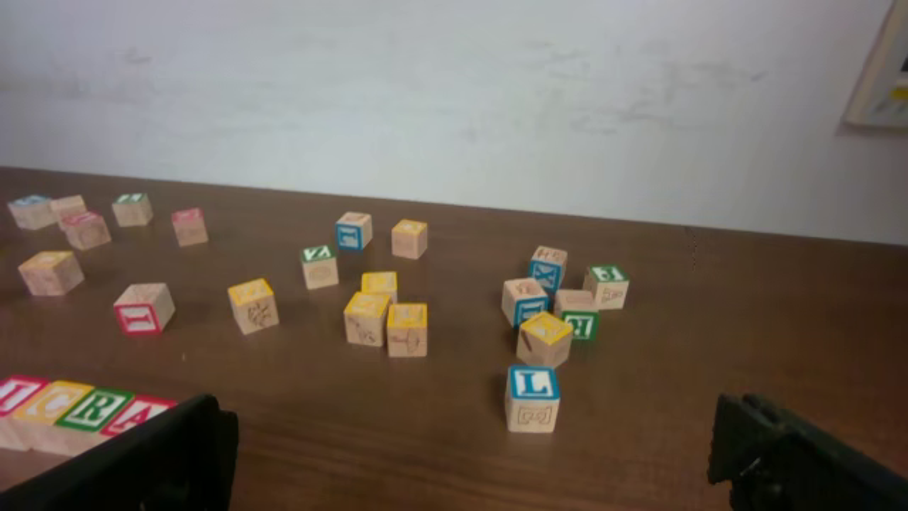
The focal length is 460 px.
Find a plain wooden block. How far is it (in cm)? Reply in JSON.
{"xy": [366, 307], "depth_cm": 37.2}
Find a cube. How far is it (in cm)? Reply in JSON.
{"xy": [51, 271], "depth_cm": 41.7}
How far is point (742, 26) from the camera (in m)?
0.48
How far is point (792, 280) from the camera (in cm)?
48.4
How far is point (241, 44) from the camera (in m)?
0.59
